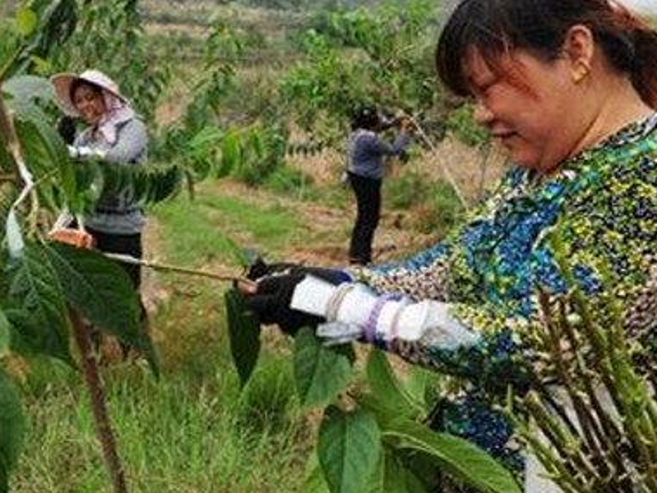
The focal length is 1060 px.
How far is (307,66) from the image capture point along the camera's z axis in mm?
12001

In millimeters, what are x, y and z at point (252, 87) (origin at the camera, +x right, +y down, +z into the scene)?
(-1353, -2815, 18738)

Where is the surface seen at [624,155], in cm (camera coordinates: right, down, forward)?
(35, -11, 129)

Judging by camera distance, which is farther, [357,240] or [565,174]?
[357,240]

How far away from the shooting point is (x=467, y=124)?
10872 mm

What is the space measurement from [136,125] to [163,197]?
90.9 inches

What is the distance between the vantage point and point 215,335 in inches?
171

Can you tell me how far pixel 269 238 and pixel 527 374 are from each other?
330 inches

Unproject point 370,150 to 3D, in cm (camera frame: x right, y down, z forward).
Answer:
(30, -70, 776)

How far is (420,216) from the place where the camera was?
10.4 m

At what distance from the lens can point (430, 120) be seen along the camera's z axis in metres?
10.2

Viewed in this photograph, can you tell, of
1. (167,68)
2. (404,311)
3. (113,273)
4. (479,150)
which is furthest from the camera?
(479,150)

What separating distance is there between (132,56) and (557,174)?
4.36 metres

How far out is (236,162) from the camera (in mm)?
2298

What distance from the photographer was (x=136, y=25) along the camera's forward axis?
16.7ft

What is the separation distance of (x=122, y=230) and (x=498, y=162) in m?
8.69

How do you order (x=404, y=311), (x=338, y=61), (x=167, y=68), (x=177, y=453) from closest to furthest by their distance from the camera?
(x=404, y=311)
(x=177, y=453)
(x=167, y=68)
(x=338, y=61)

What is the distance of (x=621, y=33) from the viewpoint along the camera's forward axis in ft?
4.53

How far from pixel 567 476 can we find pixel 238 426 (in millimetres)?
2615

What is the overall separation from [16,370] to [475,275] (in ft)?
9.39

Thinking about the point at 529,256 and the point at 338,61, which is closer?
the point at 529,256

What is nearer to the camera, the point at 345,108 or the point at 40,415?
the point at 40,415

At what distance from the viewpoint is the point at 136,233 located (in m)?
4.44
